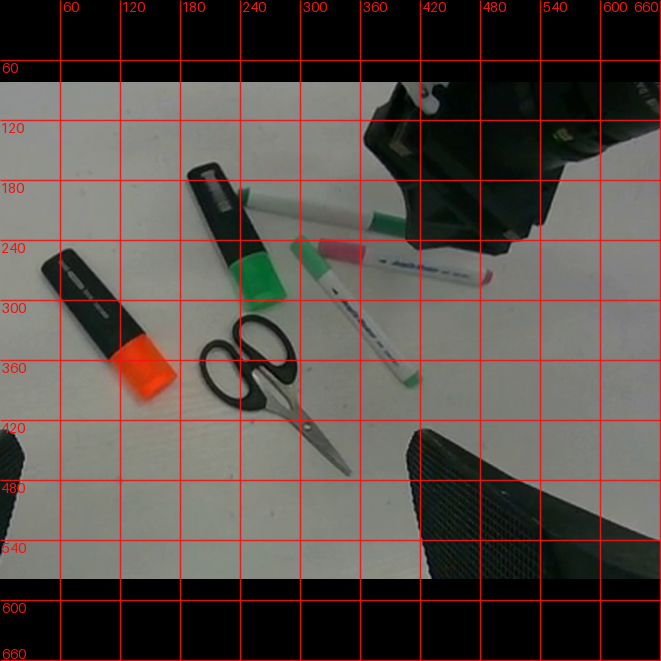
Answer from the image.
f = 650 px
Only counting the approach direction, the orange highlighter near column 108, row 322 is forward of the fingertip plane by 0.19 m.
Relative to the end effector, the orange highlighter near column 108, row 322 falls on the left.
